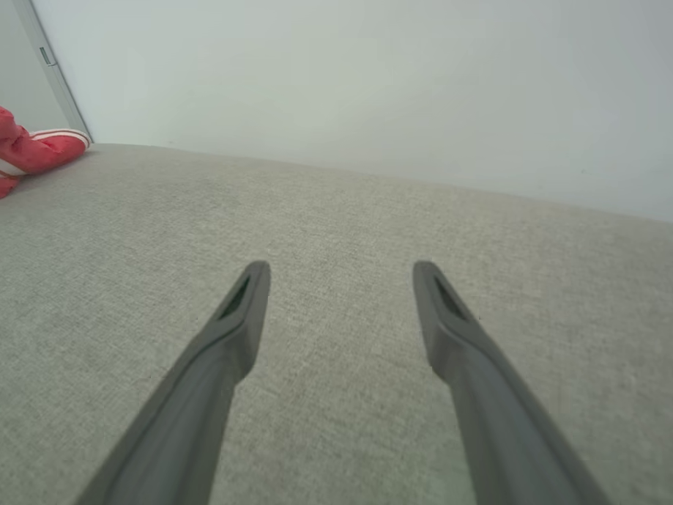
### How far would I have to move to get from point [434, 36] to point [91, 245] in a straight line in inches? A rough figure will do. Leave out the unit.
15

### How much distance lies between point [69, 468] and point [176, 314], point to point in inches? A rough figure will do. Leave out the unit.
3

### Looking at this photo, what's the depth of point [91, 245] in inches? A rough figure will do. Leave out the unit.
9

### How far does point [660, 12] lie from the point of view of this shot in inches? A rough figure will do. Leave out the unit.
12

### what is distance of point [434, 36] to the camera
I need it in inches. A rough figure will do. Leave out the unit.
15

